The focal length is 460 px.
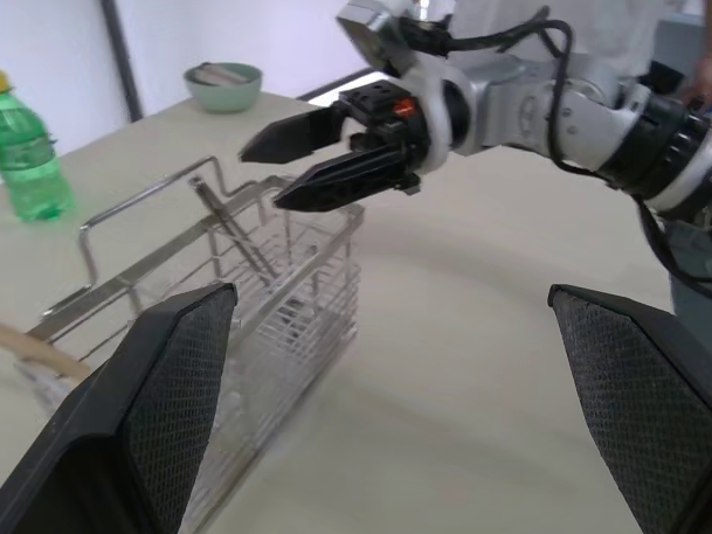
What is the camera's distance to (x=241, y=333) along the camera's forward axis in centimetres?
22.6

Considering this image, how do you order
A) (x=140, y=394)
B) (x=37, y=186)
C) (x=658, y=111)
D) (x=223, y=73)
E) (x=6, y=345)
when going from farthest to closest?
(x=223, y=73) → (x=37, y=186) → (x=658, y=111) → (x=6, y=345) → (x=140, y=394)

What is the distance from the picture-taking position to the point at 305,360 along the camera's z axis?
1.144 feet

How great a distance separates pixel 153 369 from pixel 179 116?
2.574 feet

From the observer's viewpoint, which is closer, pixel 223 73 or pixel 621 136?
pixel 621 136

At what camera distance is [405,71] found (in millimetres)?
319

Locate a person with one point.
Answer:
(562, 7)

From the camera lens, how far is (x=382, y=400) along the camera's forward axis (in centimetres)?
35.6

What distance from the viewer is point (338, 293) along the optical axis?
1.136ft

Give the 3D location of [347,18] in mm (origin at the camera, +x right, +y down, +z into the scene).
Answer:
(-5, -158, 291)

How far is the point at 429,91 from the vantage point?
0.271m

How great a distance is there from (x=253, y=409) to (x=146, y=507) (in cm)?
26.7

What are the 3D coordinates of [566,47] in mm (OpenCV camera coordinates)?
(120, -126, 264)

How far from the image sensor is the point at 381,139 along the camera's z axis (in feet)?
0.887

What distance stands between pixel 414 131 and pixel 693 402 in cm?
23.0

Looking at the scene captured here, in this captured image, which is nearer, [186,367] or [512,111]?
[186,367]

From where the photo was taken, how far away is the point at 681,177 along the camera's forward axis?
0.875 feet

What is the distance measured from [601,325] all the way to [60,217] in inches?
23.29
